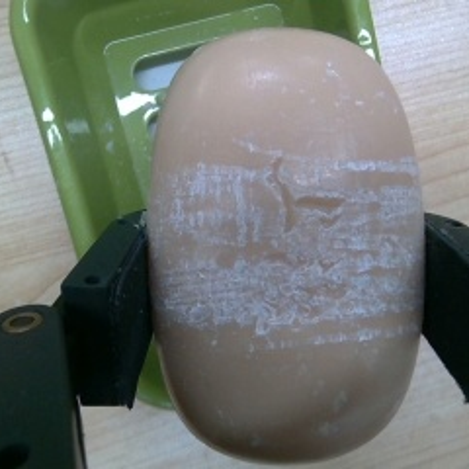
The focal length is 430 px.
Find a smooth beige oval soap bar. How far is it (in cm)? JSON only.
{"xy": [288, 217], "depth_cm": 7.0}
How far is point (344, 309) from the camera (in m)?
0.07
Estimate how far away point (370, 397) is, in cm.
7.6
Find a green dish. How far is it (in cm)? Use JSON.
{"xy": [100, 47], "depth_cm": 13.5}
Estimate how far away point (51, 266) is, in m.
0.15
